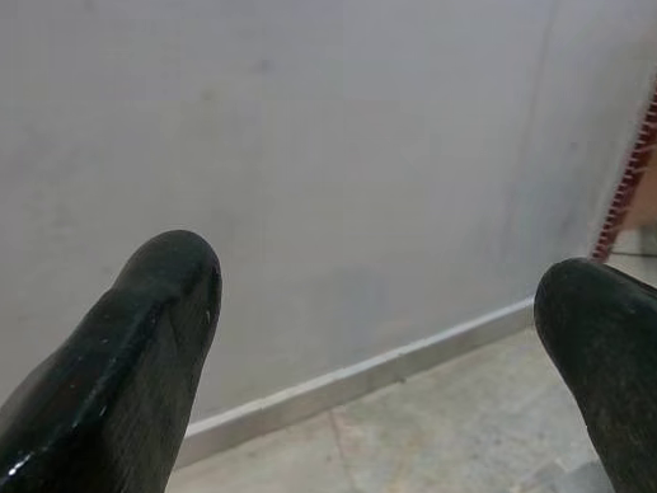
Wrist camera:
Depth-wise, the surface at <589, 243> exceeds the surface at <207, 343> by 1.077m.
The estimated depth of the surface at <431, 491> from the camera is 0.908m.
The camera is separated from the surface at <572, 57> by 0.852m.
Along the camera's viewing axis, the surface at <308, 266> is 0.831m out.
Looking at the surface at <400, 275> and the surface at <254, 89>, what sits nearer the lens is the surface at <254, 89>.
